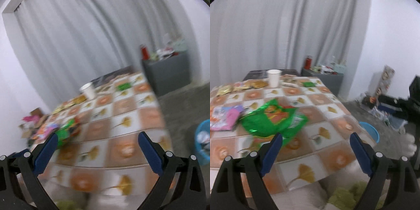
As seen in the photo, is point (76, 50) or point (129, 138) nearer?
point (129, 138)

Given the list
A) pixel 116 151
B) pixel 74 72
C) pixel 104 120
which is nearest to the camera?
pixel 116 151

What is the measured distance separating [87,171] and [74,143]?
132 mm

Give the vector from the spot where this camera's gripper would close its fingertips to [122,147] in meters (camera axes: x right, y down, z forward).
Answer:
(0.055, 0.071, 0.114)

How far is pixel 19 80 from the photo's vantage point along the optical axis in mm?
1068

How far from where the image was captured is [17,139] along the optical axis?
3.574ft

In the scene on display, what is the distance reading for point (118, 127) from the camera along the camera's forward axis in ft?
1.025

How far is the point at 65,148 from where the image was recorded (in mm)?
331

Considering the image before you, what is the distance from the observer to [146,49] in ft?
3.242

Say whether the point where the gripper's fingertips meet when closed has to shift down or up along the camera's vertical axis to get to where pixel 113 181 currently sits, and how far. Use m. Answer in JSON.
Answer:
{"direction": "down", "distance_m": 0.128}

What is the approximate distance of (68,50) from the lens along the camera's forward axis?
1131 mm

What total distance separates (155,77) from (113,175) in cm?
99.7

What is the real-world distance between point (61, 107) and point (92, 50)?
2.776 ft

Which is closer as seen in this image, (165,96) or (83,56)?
(165,96)

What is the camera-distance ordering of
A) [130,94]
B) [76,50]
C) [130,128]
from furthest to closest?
[76,50]
[130,94]
[130,128]

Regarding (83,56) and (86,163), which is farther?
(83,56)

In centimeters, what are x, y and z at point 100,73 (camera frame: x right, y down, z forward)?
(-5.3, -42.0, 128.4)

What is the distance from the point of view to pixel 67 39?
1.044 m

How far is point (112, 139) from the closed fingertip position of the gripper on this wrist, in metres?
0.167

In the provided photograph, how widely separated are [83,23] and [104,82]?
84.8 cm

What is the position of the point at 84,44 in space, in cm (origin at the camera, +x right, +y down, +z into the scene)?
(-25.0, -76.7, 109.1)

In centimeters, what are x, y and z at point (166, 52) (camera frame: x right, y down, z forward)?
(67.2, -56.5, 82.3)

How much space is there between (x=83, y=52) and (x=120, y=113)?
110.1cm

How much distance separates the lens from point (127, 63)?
110.9 centimetres

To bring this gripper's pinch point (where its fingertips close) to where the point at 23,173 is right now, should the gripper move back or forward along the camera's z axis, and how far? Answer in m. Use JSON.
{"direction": "back", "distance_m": 0.090}

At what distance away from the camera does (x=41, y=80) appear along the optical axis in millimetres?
1305

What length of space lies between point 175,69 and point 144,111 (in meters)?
0.931
